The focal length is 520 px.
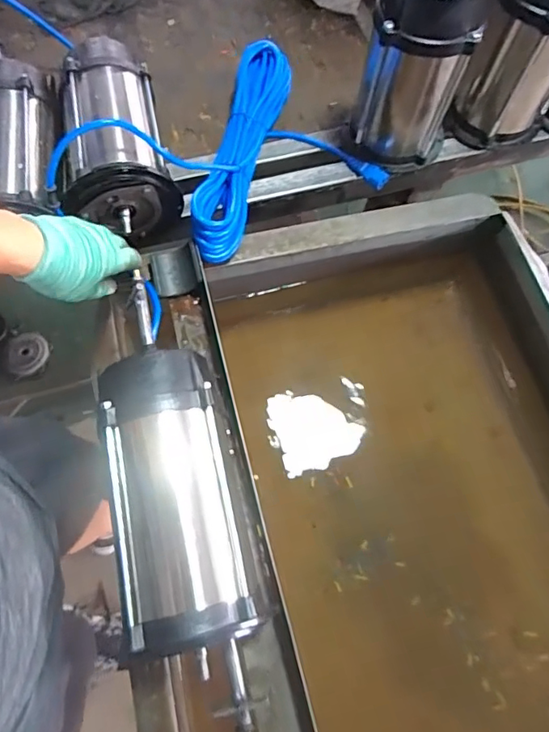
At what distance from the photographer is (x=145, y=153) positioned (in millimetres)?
569

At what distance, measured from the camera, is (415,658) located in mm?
694

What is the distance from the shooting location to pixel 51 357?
54.50 inches

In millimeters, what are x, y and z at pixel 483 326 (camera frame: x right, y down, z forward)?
(330, -68, 838)

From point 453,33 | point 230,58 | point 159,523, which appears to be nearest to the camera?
point 159,523

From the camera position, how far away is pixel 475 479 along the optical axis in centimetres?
80.7

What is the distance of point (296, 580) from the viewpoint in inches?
29.25

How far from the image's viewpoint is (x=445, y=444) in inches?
32.44

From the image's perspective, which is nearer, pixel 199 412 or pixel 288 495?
pixel 199 412

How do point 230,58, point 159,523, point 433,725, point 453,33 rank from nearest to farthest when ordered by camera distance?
point 159,523
point 453,33
point 433,725
point 230,58

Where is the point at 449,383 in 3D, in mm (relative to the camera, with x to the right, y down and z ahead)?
(273, 22, 841)

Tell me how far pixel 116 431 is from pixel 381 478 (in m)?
0.463

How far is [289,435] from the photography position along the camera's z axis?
0.833 m

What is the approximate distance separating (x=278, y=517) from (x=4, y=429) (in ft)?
1.330

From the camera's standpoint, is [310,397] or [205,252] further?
[310,397]

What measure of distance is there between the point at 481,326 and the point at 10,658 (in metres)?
0.744

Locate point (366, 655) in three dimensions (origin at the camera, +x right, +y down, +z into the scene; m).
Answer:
(0.111, 0.354, 0.691)

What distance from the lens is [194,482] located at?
1.541 feet

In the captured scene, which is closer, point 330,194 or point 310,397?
point 330,194

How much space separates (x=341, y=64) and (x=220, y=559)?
733mm

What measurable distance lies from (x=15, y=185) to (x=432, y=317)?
24.96 inches

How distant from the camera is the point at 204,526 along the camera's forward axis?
18.04 inches

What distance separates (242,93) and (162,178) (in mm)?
232
